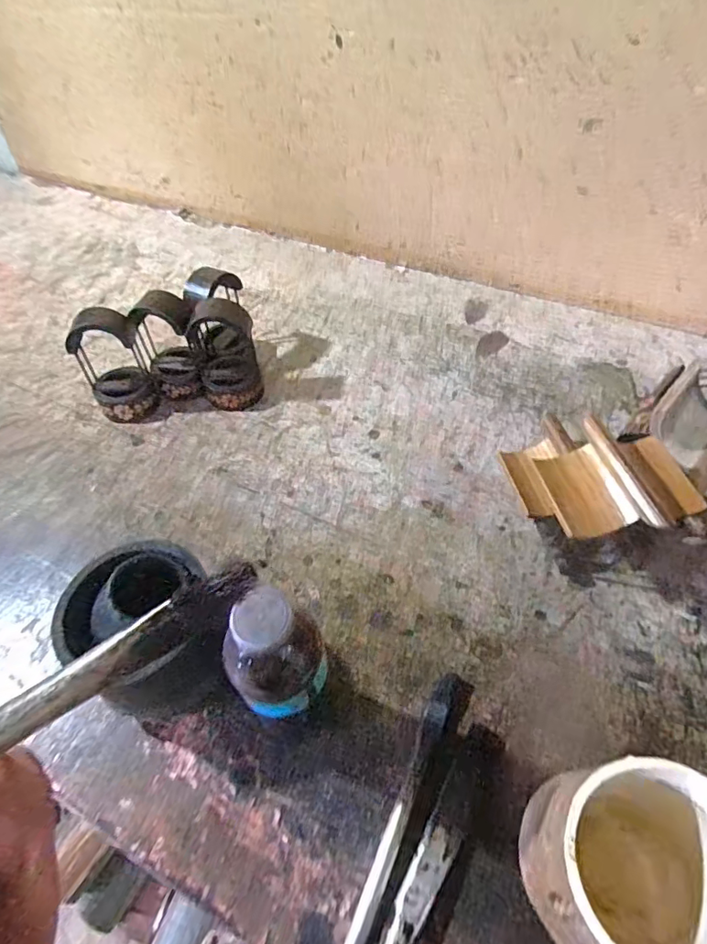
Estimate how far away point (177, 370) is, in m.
0.539
